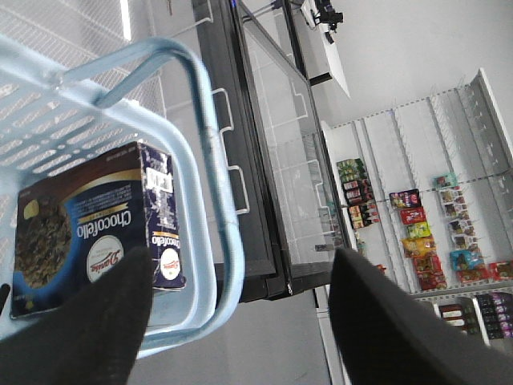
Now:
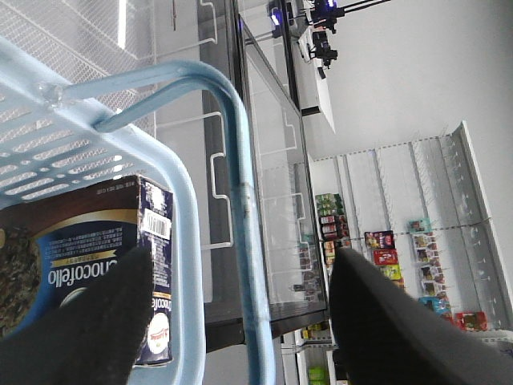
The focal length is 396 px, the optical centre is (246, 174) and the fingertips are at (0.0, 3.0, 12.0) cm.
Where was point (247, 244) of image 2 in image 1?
[213, 171]
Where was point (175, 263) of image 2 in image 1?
[181, 213]
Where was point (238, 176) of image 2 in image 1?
[202, 122]
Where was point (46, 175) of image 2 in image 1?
[64, 151]
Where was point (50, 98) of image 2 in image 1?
[54, 82]
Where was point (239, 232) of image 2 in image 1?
[205, 163]
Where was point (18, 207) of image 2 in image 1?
[45, 181]
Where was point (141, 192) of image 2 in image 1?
[142, 155]
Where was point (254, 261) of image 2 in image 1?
[220, 183]
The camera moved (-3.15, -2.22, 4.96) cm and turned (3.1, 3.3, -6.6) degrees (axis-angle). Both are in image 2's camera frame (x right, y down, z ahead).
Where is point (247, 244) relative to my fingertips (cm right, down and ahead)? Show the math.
In image 1: (213, 171)
Lens distortion: small
With the camera's turn undone = (213, 171) rotated by (-3.1, -3.3, 6.6) degrees = (189, 187)
Parallax in x = 189 − 247 = -58 px
Pixels from centre = 189 − 246 = -57 px
Depth = (focal length × move right − pixels from centre × move ahead) / parallax = (396 × (-3.15) − (-57) × 4.96) / (-58) = (-1247.4 − (-282.72)) / (-58) = -964.68 / (-58) = 16.6 cm
Right of the camera = (x − centre x) × depth / focal length = (247 − 246) × 16.6 / 396 = 0.0 cm
Down from the camera = (y − centre y) × depth / focal length = (244 − 174) × 16.6 / 396 = 2.9 cm
From the fingertips = (right, down, depth) − fingertips = (0.0, 2.9, 16.6) − (0.0, 3.0, 12.0) = (0.0, -0.1, 4.6) cm
Between the fingers? no
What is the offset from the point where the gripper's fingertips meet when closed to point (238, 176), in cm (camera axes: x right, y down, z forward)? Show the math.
In image 1: (202, 122)
Lens distortion: small
With the camera's turn undone = (202, 122) rotated by (-3.1, -3.3, 6.6) degrees = (184, 137)
Parallax in x = 184 − 238 = -54 px
Pixels from centre = 184 − 246 = -62 px
Depth = (focal length × move right − pixels from centre × move ahead) / parallax = (396 × (-3.15) − (-62) × 4.96) / (-54) = (-1247.4 − (-307.52)) / (-54) = -939.88 / (-54) = 17.4 cm
Right of the camera = (x − centre x) × depth / focal length = (238 − 246) × 17.4 / 396 = -0.4 cm
Down from the camera = (y − centre y) × depth / focal length = (176 − 174) × 17.4 / 396 = 0.1 cm
From the fingertips = (right, down, depth) − fingertips = (-0.4, 0.1, 17.4) − (0.0, 3.0, 12.0) = (-0.4, -2.9, 5.4) cm
Between the fingers? no
